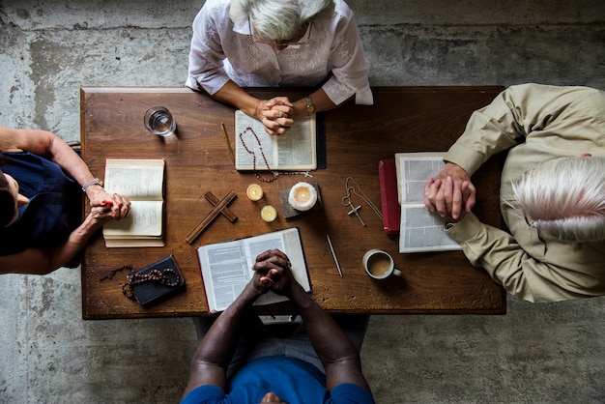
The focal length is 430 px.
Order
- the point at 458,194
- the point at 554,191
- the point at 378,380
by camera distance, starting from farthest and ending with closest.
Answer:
the point at 378,380 → the point at 458,194 → the point at 554,191

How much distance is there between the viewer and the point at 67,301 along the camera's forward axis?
2.53m

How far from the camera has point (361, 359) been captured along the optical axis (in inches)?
99.3

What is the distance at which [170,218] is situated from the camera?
1.71 m

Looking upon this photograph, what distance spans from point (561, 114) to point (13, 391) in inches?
125

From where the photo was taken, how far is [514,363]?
2.55 metres

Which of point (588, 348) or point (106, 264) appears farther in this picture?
point (588, 348)

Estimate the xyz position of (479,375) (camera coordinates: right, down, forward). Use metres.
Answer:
(1.06, 1.04, 2.55)

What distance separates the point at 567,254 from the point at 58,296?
263cm

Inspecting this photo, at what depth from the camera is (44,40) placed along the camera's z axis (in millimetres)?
2557

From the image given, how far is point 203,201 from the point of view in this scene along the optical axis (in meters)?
1.72

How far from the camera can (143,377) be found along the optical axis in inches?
99.5

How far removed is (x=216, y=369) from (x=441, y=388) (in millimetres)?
1515

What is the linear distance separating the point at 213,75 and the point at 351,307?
108 centimetres

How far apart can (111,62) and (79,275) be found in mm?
1293

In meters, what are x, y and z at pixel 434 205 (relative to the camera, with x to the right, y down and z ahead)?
(0.52, 0.01, 1.68)

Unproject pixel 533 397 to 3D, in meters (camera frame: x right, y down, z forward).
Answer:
(1.39, 1.17, 2.55)

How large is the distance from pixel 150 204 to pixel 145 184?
0.27 feet

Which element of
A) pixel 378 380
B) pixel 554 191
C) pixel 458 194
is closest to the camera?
pixel 554 191

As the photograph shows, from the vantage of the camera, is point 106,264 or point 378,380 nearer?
point 106,264

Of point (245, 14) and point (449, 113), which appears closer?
point (245, 14)

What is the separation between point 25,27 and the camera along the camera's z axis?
2555 millimetres

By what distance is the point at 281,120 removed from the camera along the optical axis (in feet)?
5.48
